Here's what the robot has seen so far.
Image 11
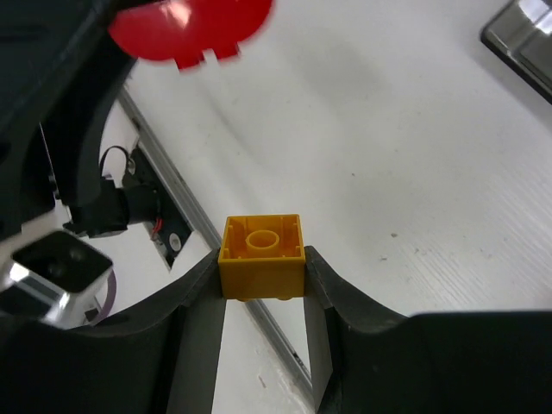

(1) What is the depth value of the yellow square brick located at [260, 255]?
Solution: approximately 13.6 centimetres
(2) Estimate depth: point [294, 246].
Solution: approximately 14.3 centimetres
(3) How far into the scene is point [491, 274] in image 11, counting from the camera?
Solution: approximately 27.3 centimetres
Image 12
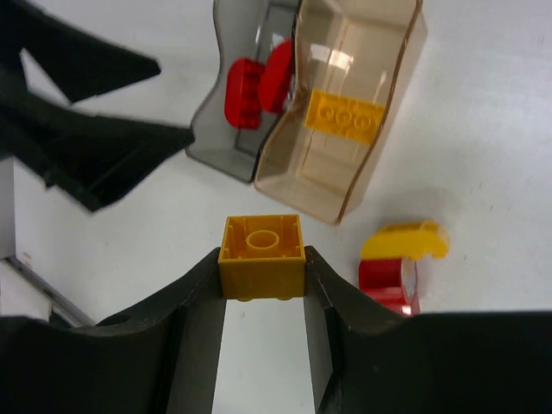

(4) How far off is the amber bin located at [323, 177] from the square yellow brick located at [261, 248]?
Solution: approximately 19.6 centimetres
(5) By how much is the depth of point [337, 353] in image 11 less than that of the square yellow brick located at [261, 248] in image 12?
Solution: 7.3 centimetres
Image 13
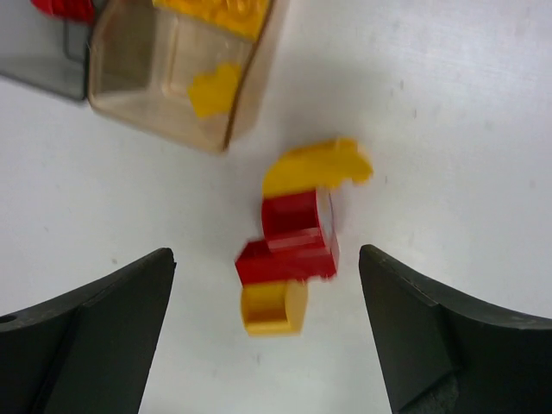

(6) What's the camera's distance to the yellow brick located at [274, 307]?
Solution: approximately 21.7 centimetres
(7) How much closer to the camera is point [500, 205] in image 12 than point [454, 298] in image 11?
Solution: 3.9 centimetres
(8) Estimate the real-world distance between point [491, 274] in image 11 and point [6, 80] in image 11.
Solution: approximately 32.4 centimetres
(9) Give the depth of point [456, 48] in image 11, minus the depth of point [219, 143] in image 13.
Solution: 9.1 centimetres
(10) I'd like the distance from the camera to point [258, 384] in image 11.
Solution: approximately 48.7 centimetres
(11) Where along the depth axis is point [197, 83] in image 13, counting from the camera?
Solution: approximately 19.5 centimetres
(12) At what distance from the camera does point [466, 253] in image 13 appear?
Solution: approximately 23.3 centimetres
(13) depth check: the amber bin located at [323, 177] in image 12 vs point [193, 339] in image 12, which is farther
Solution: the amber bin located at [323, 177] in image 12
